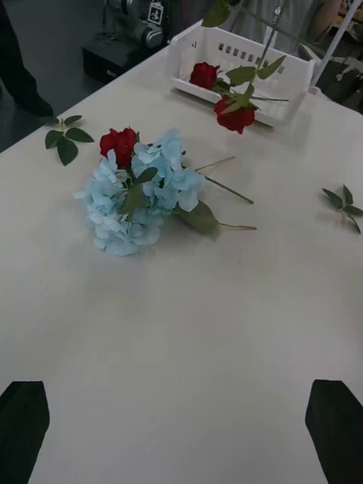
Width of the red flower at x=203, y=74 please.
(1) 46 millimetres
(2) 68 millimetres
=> 2
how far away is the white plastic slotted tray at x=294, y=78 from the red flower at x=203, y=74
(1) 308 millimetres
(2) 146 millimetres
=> 1
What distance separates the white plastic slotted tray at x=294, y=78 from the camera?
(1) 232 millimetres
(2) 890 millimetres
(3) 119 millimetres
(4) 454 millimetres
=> 2
